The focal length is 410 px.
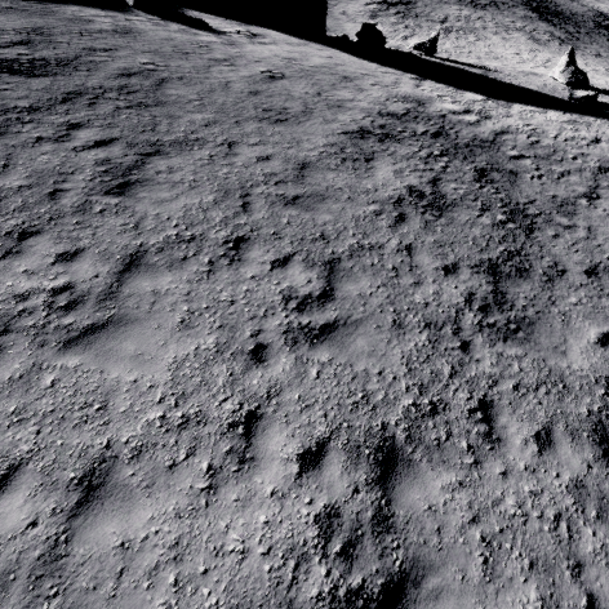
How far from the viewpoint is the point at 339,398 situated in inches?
276

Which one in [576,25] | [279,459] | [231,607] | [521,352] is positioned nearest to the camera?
[231,607]

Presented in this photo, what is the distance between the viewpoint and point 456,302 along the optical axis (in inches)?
359

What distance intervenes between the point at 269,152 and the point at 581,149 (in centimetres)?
1335

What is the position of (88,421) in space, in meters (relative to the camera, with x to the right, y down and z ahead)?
(-3.09, 1.65, 5.95)

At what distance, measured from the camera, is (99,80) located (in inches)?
482

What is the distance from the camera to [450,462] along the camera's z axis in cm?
664

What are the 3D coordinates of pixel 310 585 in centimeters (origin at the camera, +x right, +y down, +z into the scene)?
(6, 341, 523)

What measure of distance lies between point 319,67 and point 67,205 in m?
13.2

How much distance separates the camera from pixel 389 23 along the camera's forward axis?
45479 millimetres

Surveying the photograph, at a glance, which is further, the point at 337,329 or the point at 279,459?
the point at 337,329

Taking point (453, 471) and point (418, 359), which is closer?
point (453, 471)

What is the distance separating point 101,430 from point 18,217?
507cm

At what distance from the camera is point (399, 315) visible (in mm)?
8526

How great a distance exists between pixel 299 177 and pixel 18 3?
13919 millimetres

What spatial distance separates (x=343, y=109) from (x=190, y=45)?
22.0ft

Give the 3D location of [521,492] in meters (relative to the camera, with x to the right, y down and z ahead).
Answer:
(3.33, 2.87, 6.55)

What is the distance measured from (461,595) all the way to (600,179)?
49.9 ft

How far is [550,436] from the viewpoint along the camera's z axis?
7315mm

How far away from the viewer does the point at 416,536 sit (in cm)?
584

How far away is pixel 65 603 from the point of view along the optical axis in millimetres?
4663

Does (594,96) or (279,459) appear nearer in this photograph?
(279,459)

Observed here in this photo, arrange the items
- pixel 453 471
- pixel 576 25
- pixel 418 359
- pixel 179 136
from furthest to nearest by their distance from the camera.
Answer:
pixel 576 25
pixel 179 136
pixel 418 359
pixel 453 471
